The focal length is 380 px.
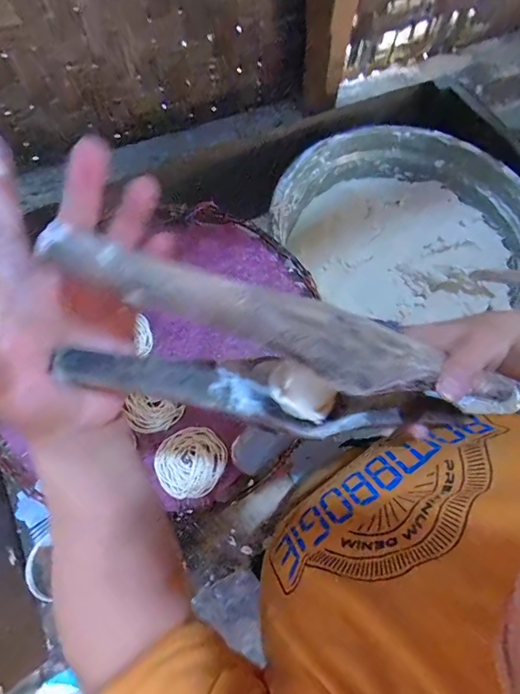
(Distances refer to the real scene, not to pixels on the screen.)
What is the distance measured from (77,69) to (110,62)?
0.159 feet

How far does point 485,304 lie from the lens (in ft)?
1.869

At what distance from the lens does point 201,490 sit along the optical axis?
382 millimetres

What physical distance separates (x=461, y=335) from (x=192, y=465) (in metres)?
0.274

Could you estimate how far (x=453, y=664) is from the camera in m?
0.177

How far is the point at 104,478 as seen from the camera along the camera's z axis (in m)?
0.238

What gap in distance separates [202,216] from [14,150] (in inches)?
14.53

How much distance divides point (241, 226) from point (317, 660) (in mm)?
449

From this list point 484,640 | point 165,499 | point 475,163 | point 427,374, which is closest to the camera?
point 484,640

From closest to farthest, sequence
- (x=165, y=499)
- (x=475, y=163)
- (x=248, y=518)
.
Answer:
(x=165, y=499)
(x=248, y=518)
(x=475, y=163)

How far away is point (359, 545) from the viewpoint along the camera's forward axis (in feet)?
0.888

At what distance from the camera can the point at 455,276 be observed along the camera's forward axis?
0.575 meters

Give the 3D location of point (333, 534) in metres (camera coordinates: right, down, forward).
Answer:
(0.055, 0.141, 0.287)

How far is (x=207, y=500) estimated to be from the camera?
0.384m

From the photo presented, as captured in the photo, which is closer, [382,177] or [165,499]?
[165,499]

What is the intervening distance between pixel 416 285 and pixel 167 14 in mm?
537

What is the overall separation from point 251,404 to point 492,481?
170 millimetres

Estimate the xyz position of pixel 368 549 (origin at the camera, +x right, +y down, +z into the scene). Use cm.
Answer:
(7.5, 14.1, 26.5)

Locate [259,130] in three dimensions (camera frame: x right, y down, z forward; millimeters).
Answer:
(-1, -419, 746)

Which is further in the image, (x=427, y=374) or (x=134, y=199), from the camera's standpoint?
(x=427, y=374)

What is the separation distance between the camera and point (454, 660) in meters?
0.178

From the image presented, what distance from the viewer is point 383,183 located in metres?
0.695

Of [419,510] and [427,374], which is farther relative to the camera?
[419,510]
